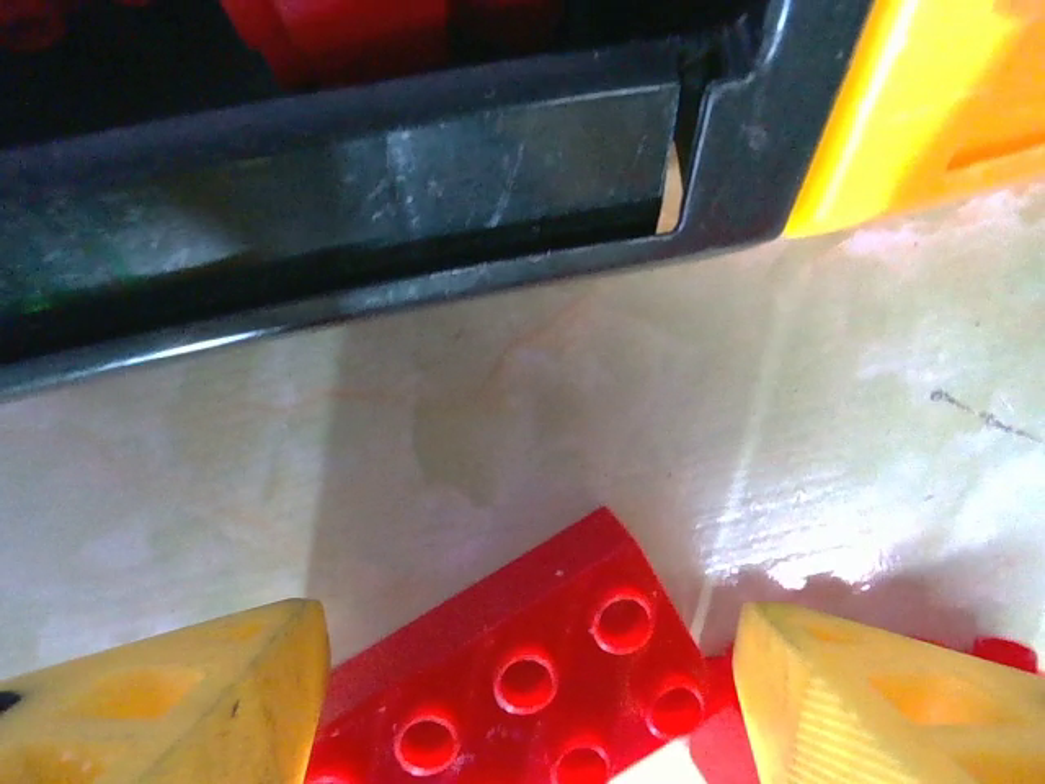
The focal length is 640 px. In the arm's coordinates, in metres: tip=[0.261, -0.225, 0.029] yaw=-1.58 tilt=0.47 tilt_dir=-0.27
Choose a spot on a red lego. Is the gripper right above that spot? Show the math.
Red lego: pixel (490, 703)
Spot straight below the gripper: (529, 592)
Offset right in the image: about -0.006 m
Offset up in the image: about -0.015 m
Image right, in the arm's axes = (cos(yaw), sin(yaw)) = (cos(-1.58), sin(-1.58)) = (-0.009, -1.000)
Image up, in the arm's axes = (-sin(yaw), cos(yaw)) = (1.000, -0.009)
Move = offset right * image right + offset up * image up = -0.006 * (-0.009, -1.000) + (-0.015) * (1.000, -0.009) = (-0.015, 0.006) m
Goal = tip + move = (0.261, -0.225) + (-0.015, 0.006) = (0.246, -0.219) m
Distance to move = sqrt((-0.015)^2 + 0.006^2) = 0.016 m
Lined up (within 0.02 m)? 0.016 < 0.02, so yes
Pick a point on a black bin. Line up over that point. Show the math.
Black bin: pixel (409, 164)
Spot straight below the gripper: (529, 592)
Offset right in the image: about -0.015 m
Offset up in the image: about 0.054 m
Image right, in the arm's axes = (cos(yaw), sin(yaw)) = (cos(-1.58), sin(-1.58)) = (-0.009, -1.000)
Image up, in the arm's axes = (-sin(yaw), cos(yaw)) = (1.000, -0.009)
Move = offset right * image right + offset up * image up = -0.015 * (-0.009, -1.000) + 0.054 * (1.000, -0.009) = (0.054, 0.015) m
Goal = tip + move = (0.261, -0.225) + (0.054, 0.015) = (0.315, -0.210) m
Distance to move = sqrt(0.054^2 + 0.015^2) = 0.056 m
Lined up already (within 0.02 m)? 0.056 >= 0.02, so no
